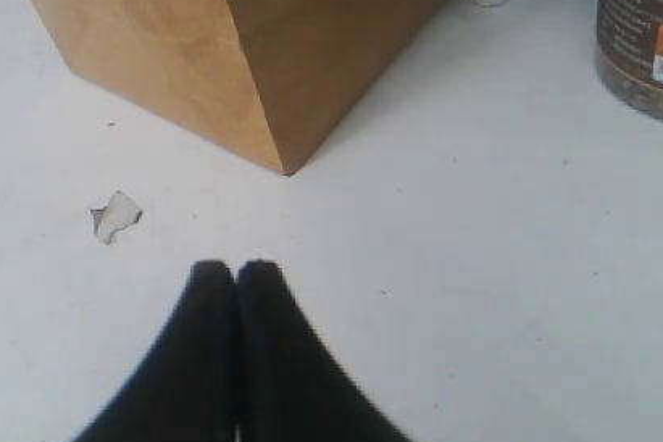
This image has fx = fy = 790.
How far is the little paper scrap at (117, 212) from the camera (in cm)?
31.6
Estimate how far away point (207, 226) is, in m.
0.308
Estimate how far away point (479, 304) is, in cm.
25.6
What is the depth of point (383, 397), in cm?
24.0
